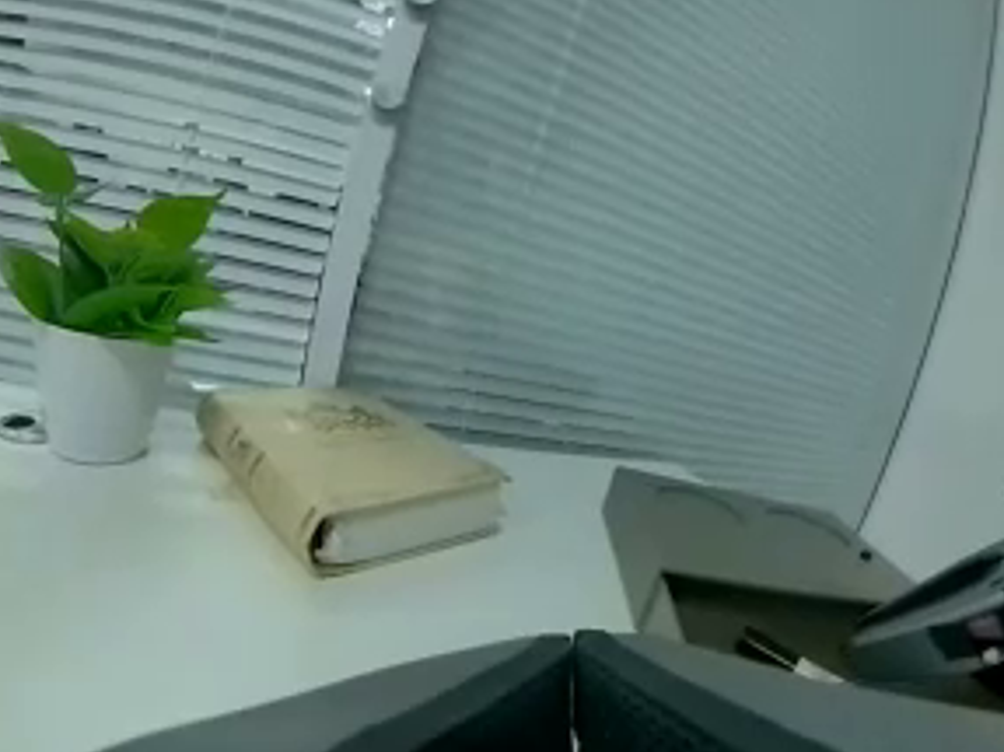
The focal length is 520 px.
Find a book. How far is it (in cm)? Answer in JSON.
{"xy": [355, 487], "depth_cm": 29.6}
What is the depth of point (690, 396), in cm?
71.9
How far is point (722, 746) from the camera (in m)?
0.066
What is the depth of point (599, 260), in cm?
59.6
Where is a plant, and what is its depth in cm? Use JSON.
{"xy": [124, 292], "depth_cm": 25.6}
